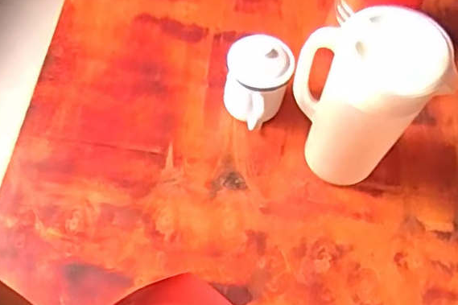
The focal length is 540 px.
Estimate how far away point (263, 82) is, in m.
0.751
